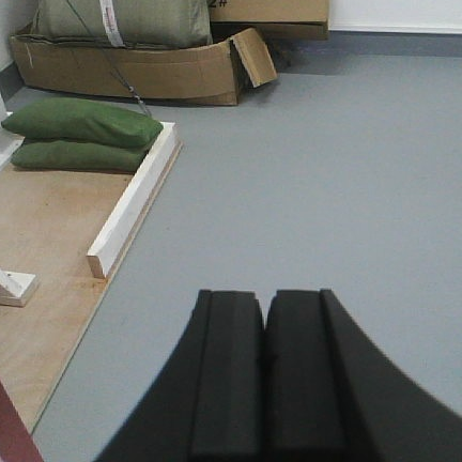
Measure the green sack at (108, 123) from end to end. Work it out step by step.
Physical span ≈ 46.9 cm
Edge pixels: (13, 114), (162, 129)
Span in the image = √((162 - 13)² + (129 - 114)²) = 150 px
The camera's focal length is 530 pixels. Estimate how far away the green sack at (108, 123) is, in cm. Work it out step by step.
Distance from the camera = focal length × physical span / span in the image = 530 × 46.9 / 150 = 165.7 cm
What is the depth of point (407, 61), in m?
2.380
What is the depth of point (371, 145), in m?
1.825
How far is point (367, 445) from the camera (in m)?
0.082
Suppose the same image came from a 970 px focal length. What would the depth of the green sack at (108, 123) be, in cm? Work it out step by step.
Distance from the camera = focal length × physical span / span in the image = 970 × 46.9 / 150 = 303.3 cm
